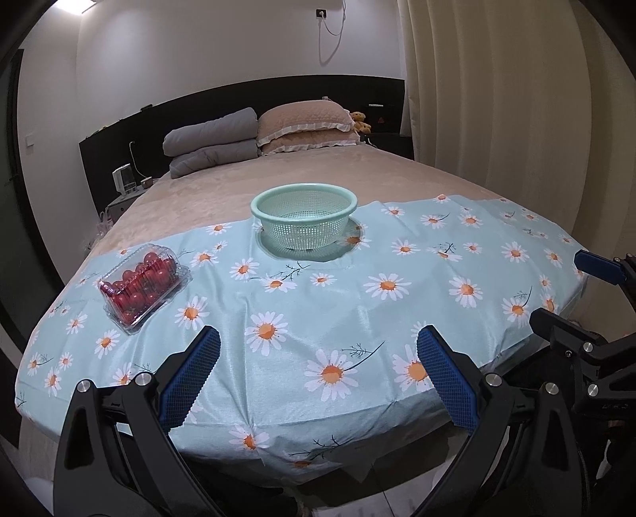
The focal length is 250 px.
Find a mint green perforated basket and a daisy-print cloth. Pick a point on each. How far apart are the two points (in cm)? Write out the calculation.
Mint green perforated basket: at (321, 223), depth ~ 39.4 cm
Daisy-print cloth: at (318, 372), depth ~ 25.7 cm
Gap across the image ~ 18.6 cm
Depth gap = 39.4 - 25.7 = 13.7 cm
Total distance = sqrt(gap across the image**2 + depth gap**2) = sqrt(18.6**2 + 13.7**2) = 23.1 cm
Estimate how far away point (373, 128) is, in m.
1.883
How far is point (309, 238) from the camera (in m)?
0.426
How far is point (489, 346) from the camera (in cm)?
25.5
